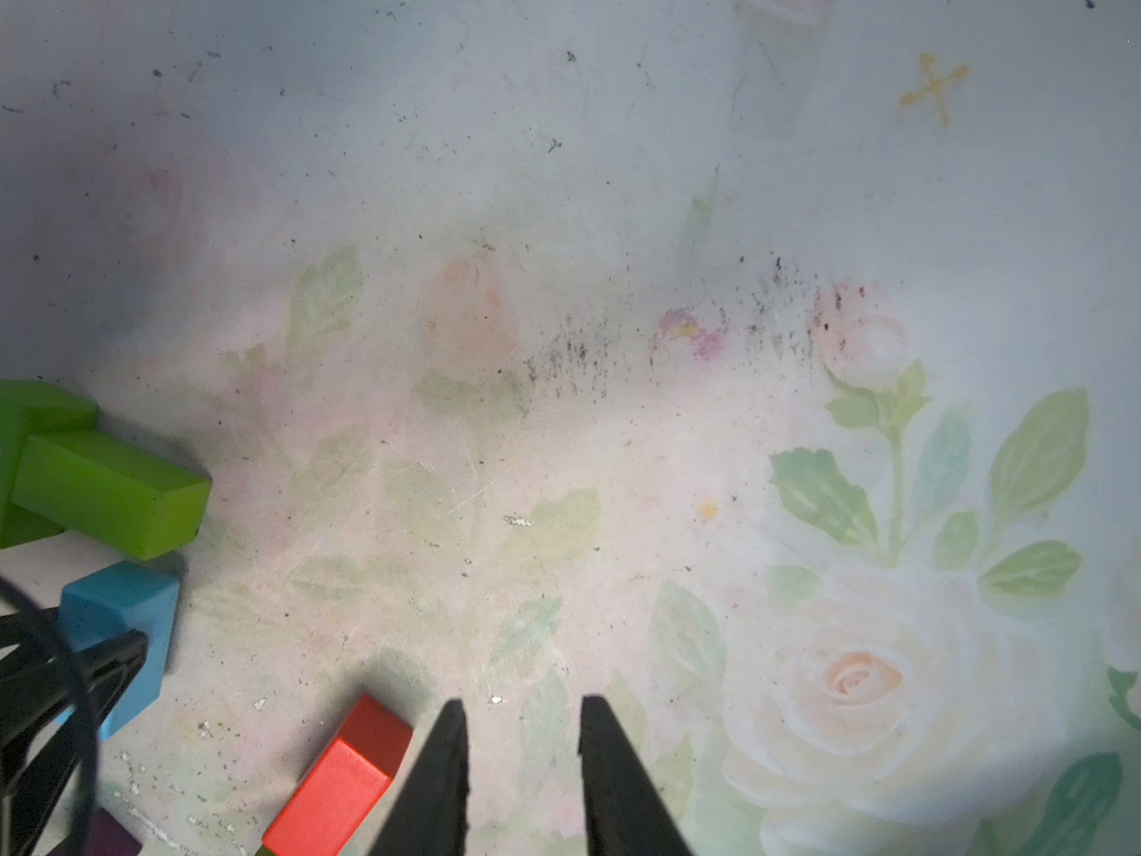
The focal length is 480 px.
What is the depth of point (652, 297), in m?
0.20
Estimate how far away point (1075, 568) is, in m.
0.20
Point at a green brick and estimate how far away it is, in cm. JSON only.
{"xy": [91, 483], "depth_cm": 19.7}
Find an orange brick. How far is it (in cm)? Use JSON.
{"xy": [348, 780], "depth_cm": 20.0}
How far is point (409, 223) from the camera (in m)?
0.21
